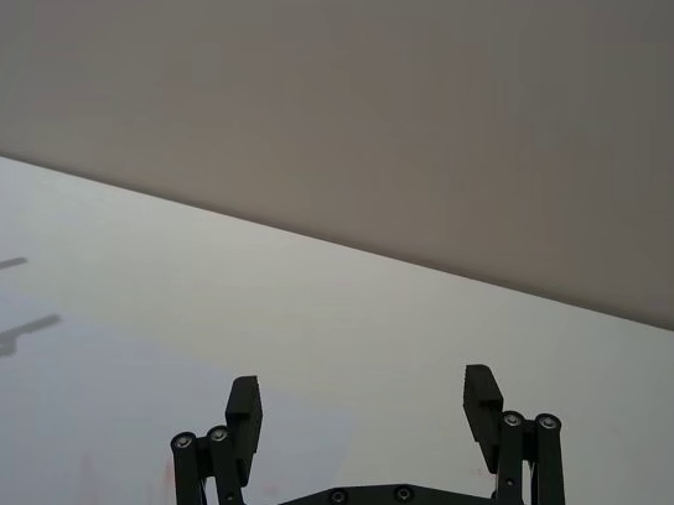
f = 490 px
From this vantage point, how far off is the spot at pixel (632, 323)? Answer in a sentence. The depth is 0.373 m.
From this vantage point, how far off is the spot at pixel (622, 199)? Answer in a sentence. The depth is 0.343 m.
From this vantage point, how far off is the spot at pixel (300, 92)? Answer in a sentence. The depth is 0.395 m.
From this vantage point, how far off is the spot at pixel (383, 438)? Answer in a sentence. The depth is 0.267 m.
